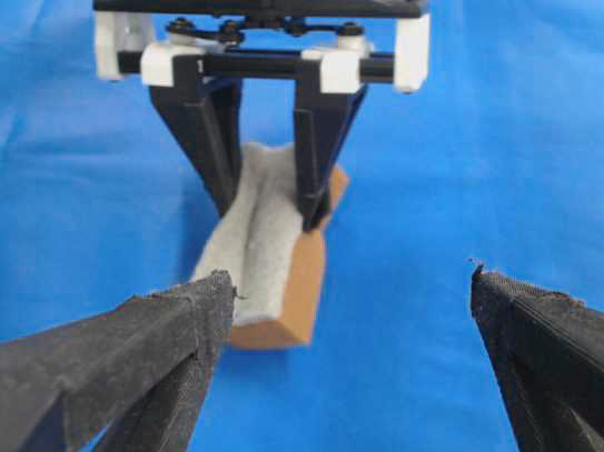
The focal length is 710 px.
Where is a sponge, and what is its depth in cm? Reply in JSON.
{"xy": [275, 261], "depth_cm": 29.2}
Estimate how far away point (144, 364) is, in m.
0.113
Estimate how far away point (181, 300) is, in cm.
13.6
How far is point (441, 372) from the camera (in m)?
0.325
